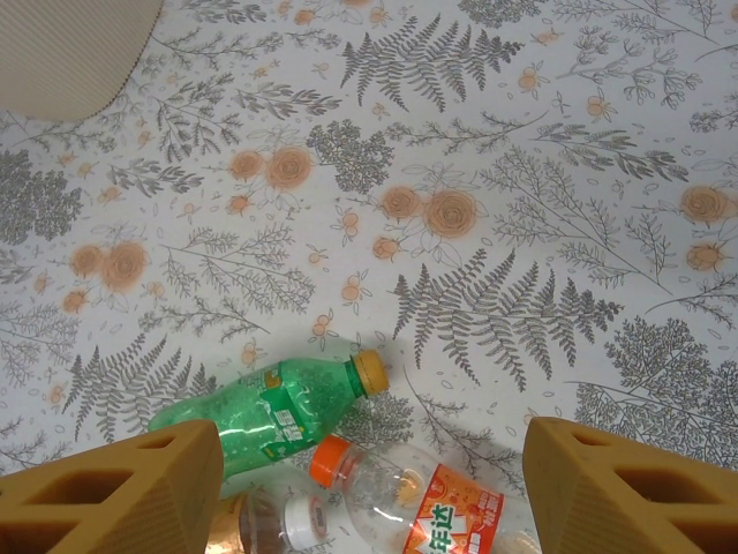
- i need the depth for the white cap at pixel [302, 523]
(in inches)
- Approximately 10.9in.
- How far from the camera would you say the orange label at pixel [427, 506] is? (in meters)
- That's 0.249m.
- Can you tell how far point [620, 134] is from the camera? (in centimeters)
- Approximately 34.1cm.
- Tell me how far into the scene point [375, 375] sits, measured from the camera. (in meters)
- 0.301m from the camera.
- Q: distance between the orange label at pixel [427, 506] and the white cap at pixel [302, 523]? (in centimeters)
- It comes to 8.1cm.
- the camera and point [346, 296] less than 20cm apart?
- no
